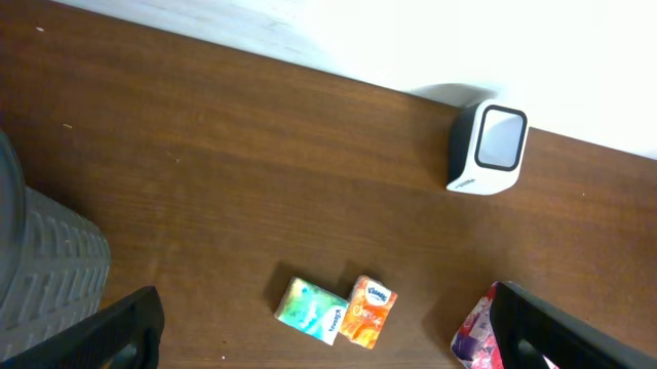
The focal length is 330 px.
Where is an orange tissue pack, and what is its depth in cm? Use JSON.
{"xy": [373, 297], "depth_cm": 41.6}
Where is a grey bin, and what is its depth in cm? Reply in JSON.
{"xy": [55, 259], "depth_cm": 22.2}
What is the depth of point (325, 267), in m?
0.437
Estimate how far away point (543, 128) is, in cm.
58.3
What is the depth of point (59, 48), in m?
0.403
